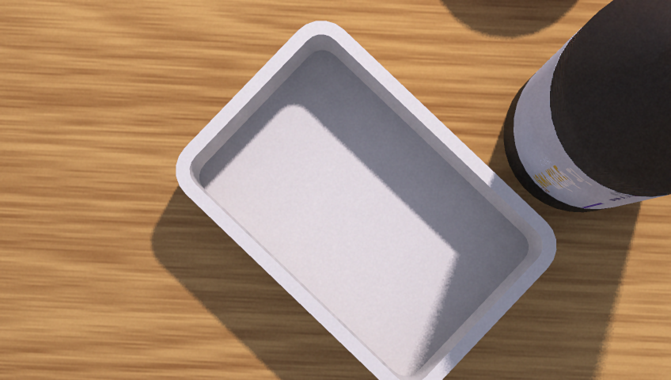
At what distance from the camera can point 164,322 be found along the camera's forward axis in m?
0.69

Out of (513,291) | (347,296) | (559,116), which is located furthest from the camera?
(347,296)

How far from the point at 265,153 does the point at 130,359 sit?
122 mm

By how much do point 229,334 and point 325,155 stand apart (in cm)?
10.1

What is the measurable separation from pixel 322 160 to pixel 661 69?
26.3cm

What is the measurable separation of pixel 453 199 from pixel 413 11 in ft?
0.32

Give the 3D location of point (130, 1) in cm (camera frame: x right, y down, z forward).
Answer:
(-10.3, -9.5, 69.7)

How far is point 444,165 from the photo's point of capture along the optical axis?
2.262 ft

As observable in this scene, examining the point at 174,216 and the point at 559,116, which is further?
the point at 174,216

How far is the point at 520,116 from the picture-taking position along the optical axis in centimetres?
63.1

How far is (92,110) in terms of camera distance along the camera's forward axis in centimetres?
69.4

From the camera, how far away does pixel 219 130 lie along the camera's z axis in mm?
644

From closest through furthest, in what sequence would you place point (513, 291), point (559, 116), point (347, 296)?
1. point (559, 116)
2. point (513, 291)
3. point (347, 296)

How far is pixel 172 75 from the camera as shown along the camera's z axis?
2.280 ft

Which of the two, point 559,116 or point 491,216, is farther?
point 491,216

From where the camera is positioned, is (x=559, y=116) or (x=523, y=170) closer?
(x=559, y=116)

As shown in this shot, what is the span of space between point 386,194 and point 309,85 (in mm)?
66

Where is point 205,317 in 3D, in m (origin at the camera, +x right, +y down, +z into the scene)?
(-0.064, 0.063, 0.688)

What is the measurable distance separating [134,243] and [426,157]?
5.97 inches

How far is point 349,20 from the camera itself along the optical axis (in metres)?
0.70

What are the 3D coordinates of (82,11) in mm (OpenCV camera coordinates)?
(-127, -90, 697)

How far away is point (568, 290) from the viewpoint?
2.261 ft

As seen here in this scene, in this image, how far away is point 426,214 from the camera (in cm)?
68.8
